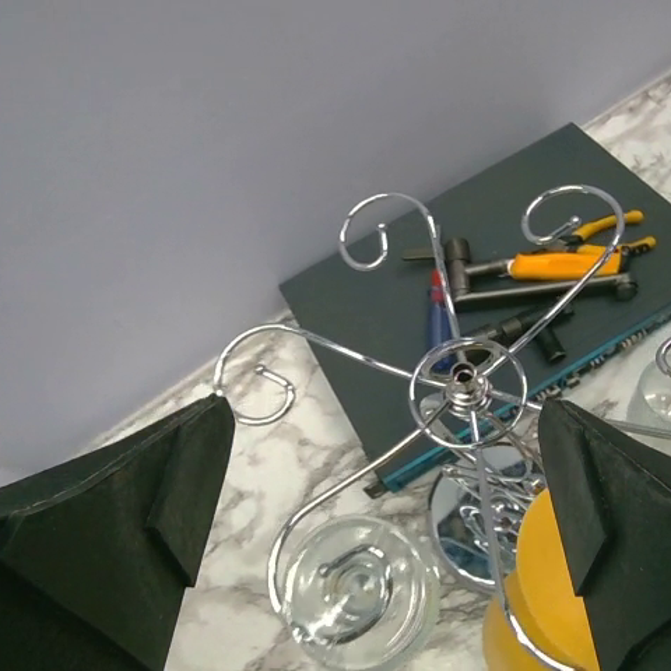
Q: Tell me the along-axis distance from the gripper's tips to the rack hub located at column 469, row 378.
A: 6.8 centimeters
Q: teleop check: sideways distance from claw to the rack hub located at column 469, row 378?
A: Right by 3.4 centimeters
